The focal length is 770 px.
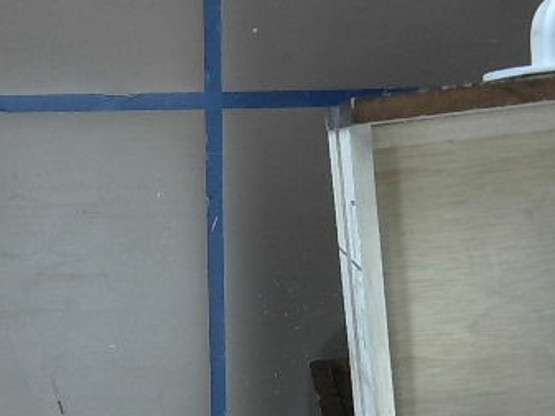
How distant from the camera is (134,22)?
438mm

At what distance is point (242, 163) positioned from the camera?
45.8 cm

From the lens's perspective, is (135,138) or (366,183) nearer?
(366,183)

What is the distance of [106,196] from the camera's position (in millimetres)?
457

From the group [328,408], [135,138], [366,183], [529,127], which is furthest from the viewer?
[135,138]

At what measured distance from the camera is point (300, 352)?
48.5 cm

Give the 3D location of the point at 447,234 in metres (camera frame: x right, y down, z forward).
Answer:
(0.077, 0.012, 0.355)

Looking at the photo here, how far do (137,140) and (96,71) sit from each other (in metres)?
0.045

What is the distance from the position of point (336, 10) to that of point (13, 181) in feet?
0.695

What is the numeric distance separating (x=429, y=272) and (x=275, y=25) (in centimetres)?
17.4

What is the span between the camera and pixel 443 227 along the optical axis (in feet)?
1.162

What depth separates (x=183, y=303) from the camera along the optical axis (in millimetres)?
473

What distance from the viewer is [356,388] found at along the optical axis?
1.206ft

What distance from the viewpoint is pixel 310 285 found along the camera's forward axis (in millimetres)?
476

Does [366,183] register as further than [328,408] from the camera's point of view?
No

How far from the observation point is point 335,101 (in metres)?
0.454

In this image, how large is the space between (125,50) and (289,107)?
0.324ft

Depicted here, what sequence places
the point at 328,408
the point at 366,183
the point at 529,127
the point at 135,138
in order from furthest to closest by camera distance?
the point at 135,138 > the point at 328,408 > the point at 529,127 > the point at 366,183

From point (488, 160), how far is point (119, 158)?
0.696ft

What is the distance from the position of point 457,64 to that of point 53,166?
242 mm

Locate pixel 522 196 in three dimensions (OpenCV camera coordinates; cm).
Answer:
(11.0, -0.5, 35.5)

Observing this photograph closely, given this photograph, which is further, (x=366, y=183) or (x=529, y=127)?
(x=529, y=127)

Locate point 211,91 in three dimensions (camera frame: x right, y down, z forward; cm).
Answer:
(-3.8, -6.7, 44.9)
